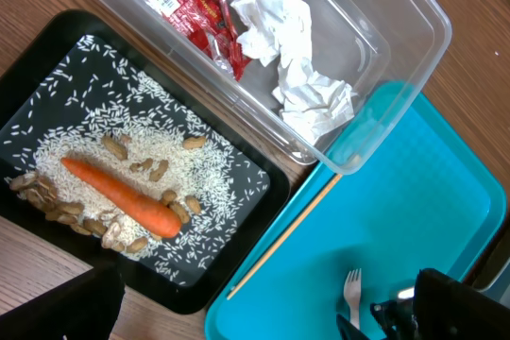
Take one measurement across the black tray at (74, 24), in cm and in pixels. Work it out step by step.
True span ~ 28.9 cm
Opposite edges: (0, 80), (232, 272)
Apparent span = sqrt((232 - 0)**2 + (272 - 80)**2) = 301 px
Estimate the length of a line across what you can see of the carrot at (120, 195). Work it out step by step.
True span ~ 13.2 cm
Opposite edges: (62, 158), (177, 231)
Apparent span = sqrt((177 - 62)**2 + (231 - 158)**2) = 136 px
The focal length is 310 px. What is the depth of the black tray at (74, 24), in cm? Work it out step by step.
Depth = focal length * true span / apparent span = 310 * 28.9 / 301 = 29.8 cm
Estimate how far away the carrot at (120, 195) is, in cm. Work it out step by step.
Depth = focal length * true span / apparent span = 310 * 13.2 / 136 = 30.1 cm
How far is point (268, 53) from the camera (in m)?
0.32
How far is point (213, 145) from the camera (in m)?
0.34
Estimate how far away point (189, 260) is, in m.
0.35
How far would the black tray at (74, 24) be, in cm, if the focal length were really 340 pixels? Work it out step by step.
Depth = focal length * true span / apparent span = 340 * 28.9 / 301 = 32.6 cm
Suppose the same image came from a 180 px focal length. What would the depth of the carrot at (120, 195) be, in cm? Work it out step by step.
Depth = focal length * true span / apparent span = 180 * 13.2 / 136 = 17.5 cm
